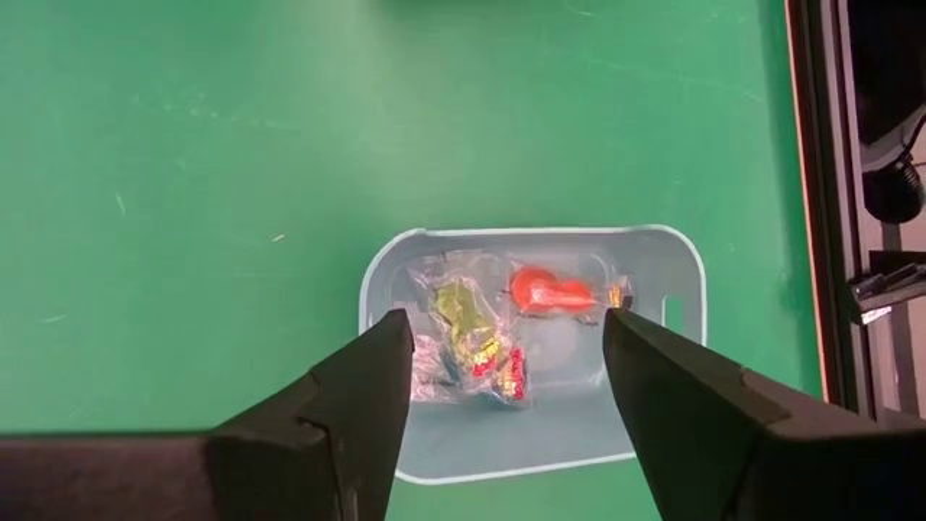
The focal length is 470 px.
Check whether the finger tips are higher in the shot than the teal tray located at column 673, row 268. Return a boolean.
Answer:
false
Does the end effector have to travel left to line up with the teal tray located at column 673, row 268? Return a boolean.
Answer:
false
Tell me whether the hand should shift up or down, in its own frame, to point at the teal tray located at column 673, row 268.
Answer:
down
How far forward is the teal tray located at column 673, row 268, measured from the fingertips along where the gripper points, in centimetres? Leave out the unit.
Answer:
11.1
